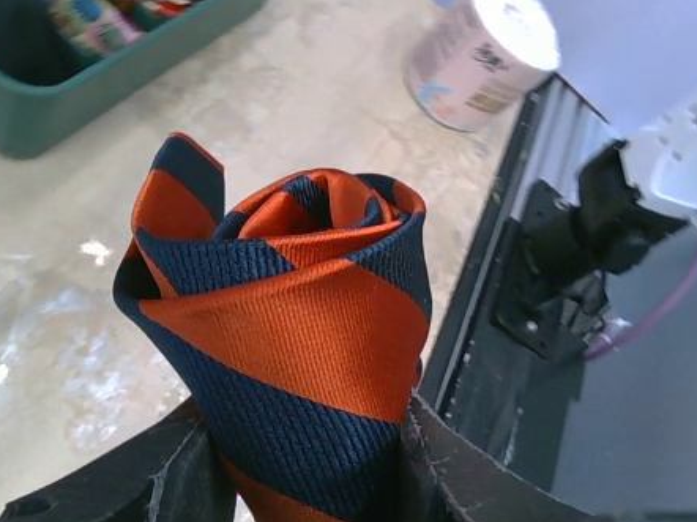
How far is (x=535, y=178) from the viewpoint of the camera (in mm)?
664

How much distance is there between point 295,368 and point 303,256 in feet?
0.06

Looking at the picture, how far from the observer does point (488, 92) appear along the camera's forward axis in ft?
1.91

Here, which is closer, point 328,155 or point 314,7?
point 328,155

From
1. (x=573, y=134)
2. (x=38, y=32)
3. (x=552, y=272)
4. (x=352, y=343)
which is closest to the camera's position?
(x=352, y=343)

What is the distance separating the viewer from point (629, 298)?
2.167ft

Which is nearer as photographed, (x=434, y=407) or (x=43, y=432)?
(x=43, y=432)

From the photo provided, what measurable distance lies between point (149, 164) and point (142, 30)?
8.7 cm

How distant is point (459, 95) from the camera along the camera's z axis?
1.932ft

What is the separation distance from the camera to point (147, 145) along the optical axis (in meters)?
0.43

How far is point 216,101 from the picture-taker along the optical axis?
484 mm

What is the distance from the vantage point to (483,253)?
22.72 inches

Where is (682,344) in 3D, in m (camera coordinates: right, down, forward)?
(0.370, 0.093, 0.676)

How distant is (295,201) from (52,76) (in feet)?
0.94

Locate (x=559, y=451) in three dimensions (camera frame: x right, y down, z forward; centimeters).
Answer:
(17.7, 16.1, 51.1)

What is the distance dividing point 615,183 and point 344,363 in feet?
1.47

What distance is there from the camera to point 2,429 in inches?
12.55

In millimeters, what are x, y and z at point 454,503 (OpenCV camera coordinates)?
(12, 28, 71)

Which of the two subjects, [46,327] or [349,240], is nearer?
[349,240]

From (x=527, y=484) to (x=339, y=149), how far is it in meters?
0.47

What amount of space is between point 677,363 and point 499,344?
0.26 meters

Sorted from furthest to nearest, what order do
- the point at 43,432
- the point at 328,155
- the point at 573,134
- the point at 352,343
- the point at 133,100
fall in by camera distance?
the point at 573,134 > the point at 328,155 > the point at 133,100 > the point at 43,432 > the point at 352,343

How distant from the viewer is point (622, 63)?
734 millimetres
